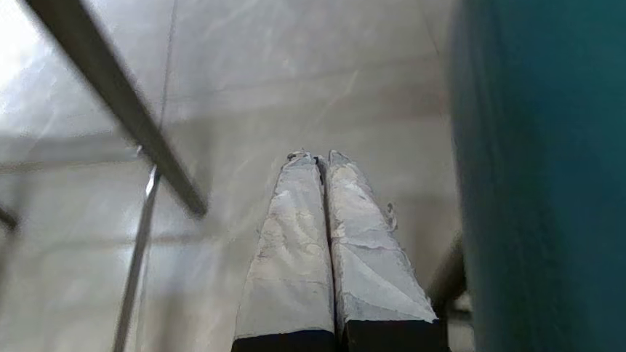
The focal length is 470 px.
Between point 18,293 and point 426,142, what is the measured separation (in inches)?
31.32

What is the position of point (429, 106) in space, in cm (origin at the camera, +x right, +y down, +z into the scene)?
(23.0, -13.8, 97.8)

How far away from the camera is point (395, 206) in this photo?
2.788 feet

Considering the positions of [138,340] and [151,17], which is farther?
[151,17]

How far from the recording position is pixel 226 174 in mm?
909

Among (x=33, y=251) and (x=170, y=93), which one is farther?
(x=170, y=93)

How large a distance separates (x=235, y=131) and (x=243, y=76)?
0.519 feet

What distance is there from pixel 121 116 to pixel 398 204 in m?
0.49

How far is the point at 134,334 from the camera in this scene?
737mm

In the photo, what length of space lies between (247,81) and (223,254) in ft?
1.38

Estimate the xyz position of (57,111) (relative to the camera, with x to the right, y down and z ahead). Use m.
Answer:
(-0.585, -0.147, 1.042)

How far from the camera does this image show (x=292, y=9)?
1.18 metres

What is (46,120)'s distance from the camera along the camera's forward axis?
1030mm

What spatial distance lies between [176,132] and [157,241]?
10.17 inches

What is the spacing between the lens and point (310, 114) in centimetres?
98.7

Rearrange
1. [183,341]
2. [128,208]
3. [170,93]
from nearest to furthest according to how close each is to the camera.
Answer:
[183,341]
[128,208]
[170,93]

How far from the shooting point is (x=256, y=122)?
0.98m

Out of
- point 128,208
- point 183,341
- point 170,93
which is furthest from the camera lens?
point 170,93

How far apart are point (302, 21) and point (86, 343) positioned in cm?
84.2

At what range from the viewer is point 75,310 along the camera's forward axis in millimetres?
765

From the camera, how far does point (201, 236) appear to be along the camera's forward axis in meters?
0.83

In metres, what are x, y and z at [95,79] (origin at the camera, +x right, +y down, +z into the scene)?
(-0.252, -0.111, 0.534)
